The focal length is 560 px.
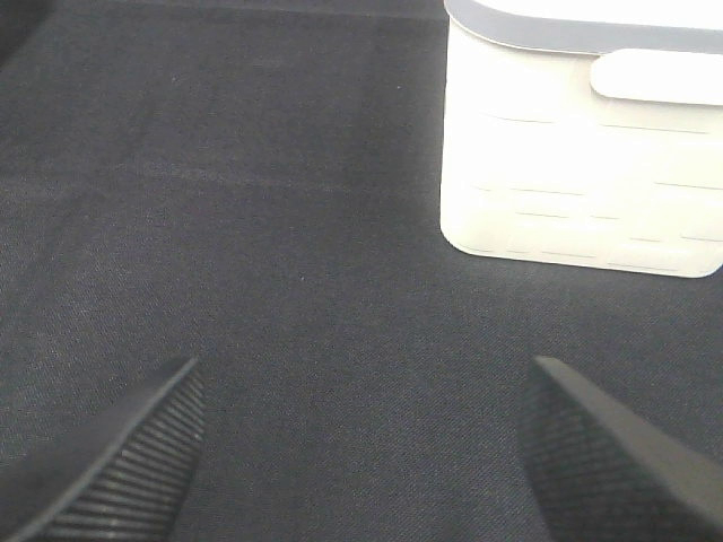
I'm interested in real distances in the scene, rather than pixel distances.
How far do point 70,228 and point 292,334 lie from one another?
0.21 m

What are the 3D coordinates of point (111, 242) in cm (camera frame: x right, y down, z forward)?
(-19.7, -0.7, 44.8)

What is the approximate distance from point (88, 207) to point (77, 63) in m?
0.22

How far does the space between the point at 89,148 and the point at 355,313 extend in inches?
11.88

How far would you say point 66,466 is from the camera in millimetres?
81

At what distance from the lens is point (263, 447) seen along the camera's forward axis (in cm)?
34.5

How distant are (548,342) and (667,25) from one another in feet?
0.70

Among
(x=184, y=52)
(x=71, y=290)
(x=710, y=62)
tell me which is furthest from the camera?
(x=184, y=52)

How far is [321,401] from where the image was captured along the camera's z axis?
1.193 ft

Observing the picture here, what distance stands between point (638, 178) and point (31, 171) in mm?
482

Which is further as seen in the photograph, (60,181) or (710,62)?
(60,181)

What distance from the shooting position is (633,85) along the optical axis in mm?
263

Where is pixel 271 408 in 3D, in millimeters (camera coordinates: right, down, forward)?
(-57, 100, 361)

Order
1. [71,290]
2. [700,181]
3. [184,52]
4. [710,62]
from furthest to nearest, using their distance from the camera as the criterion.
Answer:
[184,52], [71,290], [700,181], [710,62]

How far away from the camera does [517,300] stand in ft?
1.35

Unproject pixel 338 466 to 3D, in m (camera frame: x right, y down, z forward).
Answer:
(-0.014, 0.128, 0.337)

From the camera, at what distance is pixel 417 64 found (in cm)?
59.8

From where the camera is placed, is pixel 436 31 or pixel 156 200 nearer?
pixel 156 200

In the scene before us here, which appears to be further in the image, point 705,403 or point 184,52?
point 184,52

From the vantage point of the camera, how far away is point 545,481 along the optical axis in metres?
0.11

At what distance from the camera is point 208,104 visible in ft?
1.83

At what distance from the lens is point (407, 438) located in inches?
13.69

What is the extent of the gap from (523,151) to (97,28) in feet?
1.80
